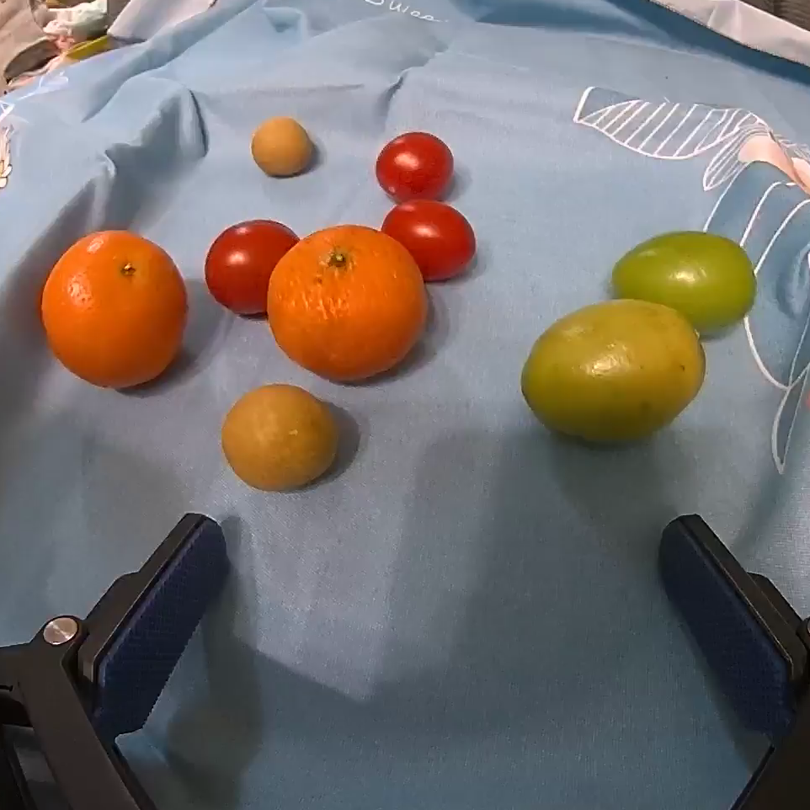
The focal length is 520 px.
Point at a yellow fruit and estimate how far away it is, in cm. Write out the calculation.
Position in the image: (279, 437)
Opposite edges: (279, 385), (279, 490)
Size in pixels = 490 - 385 = 105 px
True size ~ 2.4 cm
Distance from the camera = focal length * true size / size in pixels = 520 * 2.4 / 105 = 11.9 cm
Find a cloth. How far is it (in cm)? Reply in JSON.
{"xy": [443, 657], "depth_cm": 9.5}
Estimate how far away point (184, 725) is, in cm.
8.0
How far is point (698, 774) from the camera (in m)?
0.072
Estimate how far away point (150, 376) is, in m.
0.130
